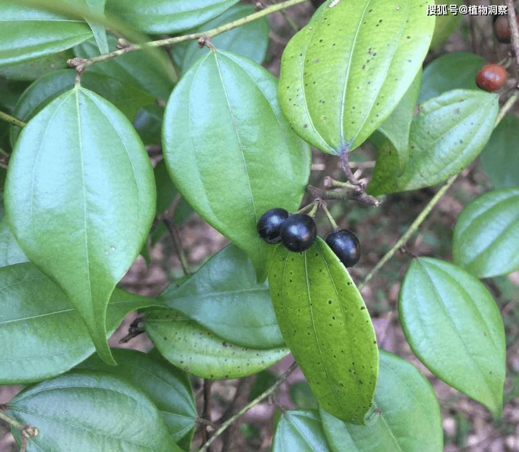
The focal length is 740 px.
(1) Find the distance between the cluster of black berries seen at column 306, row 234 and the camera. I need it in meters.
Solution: It's roughly 0.148 meters from the lens.
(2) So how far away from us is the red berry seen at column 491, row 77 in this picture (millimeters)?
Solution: The depth is 198 millimeters.
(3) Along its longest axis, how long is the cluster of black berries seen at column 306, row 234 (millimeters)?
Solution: Probably 22 millimeters.
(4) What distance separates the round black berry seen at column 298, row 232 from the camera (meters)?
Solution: The camera is 0.147 meters from the round black berry seen at column 298, row 232.
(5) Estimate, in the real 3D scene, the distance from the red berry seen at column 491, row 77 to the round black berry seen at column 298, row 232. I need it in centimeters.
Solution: 8.5 centimeters or so.
